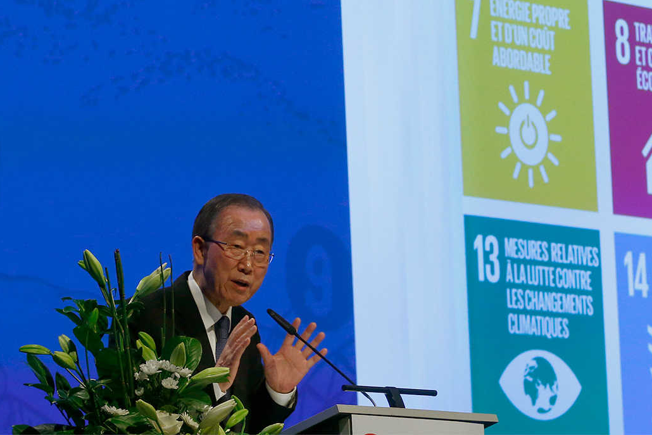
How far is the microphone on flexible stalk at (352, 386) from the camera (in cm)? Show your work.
Opposite edges: (267, 311), (436, 395)
Physical span ≈ 34.2 cm
Span in the image = √((436 − 267)² + (395 − 311)²) = 189 px
Focal length ≈ 3420 px
Distance = focal length × physical span / span in the image = 3420 × 34.2 / 189 = 618.9 cm
